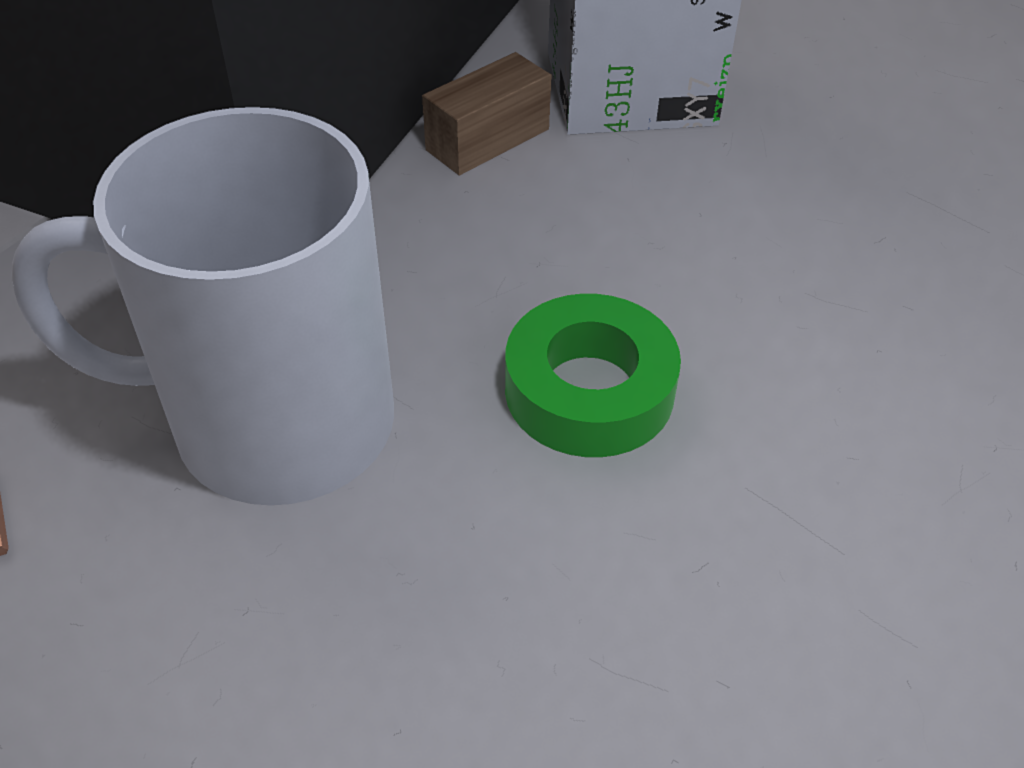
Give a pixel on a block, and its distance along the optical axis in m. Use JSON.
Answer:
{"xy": [486, 112], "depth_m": 0.460}

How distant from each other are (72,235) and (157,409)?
8.7cm

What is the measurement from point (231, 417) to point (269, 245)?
2.85 inches

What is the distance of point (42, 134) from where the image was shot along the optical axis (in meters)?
0.41

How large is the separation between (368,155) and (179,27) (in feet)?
0.41

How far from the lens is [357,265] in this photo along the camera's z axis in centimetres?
30.9

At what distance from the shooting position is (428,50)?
481 mm

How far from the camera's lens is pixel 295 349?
30.8cm

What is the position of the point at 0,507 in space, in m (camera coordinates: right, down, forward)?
(-0.166, 0.040, 0.353)

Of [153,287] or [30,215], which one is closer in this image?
[153,287]

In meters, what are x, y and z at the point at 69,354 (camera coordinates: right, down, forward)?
(-0.143, -0.010, 0.351)

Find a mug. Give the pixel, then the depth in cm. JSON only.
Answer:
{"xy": [247, 339], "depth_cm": 29.9}

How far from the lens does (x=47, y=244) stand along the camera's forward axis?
31.6 centimetres

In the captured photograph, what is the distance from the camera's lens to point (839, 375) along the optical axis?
398mm

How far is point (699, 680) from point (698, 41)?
27.5 cm

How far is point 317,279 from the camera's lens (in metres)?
0.29

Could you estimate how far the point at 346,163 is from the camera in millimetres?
324

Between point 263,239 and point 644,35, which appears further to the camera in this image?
point 644,35

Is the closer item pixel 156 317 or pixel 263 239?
pixel 156 317
